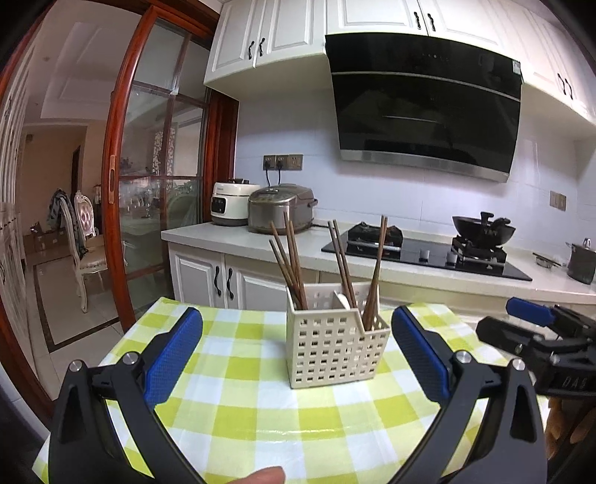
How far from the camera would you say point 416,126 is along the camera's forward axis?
0.826m

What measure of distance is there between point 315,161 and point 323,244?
1.973ft

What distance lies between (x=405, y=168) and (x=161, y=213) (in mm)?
1350

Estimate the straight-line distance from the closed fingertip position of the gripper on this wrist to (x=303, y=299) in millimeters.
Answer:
199

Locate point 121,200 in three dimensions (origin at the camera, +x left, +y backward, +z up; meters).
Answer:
(0.849, -0.863, 0.219)

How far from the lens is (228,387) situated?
0.969ft

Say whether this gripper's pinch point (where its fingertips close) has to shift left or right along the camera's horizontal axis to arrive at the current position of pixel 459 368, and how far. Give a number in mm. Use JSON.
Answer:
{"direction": "right", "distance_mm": 61}

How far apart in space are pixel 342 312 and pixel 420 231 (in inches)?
39.88

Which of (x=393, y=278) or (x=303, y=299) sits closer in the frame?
(x=303, y=299)

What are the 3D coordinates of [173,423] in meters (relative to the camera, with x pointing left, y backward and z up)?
(0.166, -0.204, -0.239)

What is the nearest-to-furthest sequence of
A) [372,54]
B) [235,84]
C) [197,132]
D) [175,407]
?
[175,407]
[372,54]
[235,84]
[197,132]

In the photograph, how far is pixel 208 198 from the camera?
1405 mm

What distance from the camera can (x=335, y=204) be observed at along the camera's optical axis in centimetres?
123.6

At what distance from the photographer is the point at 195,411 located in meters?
0.235

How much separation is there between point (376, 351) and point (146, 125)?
1.339m

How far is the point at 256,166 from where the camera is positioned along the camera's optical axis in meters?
1.385

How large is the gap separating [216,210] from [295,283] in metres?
0.940

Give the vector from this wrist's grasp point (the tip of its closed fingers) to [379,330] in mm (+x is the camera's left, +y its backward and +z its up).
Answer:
(-116, -163, -85)

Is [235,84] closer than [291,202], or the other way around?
[291,202]

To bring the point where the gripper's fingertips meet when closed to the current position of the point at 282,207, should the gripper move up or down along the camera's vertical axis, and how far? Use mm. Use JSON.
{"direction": "up", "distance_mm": 192}

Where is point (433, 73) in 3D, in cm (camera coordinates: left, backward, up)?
(-56.3, -62.4, 71.1)

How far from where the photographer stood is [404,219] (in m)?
1.106

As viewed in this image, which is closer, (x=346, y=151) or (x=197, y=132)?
(x=346, y=151)

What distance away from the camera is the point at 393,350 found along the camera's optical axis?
0.398 m

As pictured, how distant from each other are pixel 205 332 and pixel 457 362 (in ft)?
1.532

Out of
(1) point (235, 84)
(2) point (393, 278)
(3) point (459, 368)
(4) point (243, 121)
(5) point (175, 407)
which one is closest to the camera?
(3) point (459, 368)

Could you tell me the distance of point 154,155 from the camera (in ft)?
3.292
